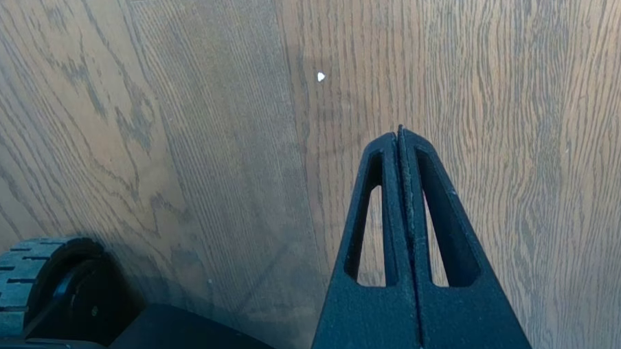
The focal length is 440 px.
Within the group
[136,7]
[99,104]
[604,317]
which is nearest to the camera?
[136,7]

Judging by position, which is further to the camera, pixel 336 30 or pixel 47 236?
pixel 47 236

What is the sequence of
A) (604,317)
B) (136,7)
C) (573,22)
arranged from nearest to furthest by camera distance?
(573,22)
(136,7)
(604,317)

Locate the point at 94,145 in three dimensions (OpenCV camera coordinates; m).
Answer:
(-0.215, -0.030, 0.465)

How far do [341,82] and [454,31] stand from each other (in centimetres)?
11.0

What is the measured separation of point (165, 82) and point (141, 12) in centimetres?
6.3

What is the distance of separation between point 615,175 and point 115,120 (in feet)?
1.643

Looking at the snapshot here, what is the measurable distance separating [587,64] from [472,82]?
0.105 metres

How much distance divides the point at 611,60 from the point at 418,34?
0.179 m

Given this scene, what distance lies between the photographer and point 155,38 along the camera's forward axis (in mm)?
408

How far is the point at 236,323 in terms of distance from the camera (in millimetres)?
551

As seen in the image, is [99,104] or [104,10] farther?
[99,104]

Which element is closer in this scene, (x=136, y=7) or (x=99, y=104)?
(x=136, y=7)

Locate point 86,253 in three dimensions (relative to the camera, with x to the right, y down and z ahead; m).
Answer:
(-0.230, 0.081, 0.484)

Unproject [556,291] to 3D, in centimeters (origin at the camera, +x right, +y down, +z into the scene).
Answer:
(28.1, 13.4, 48.1)

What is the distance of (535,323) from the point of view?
0.503m

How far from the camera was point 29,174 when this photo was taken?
0.490 metres

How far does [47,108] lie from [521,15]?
45.0 centimetres

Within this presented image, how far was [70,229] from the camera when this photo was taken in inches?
20.35

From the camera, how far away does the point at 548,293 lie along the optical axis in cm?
48.3

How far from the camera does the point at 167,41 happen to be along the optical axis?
0.408 m

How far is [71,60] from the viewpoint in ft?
1.403

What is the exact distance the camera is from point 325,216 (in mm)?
472
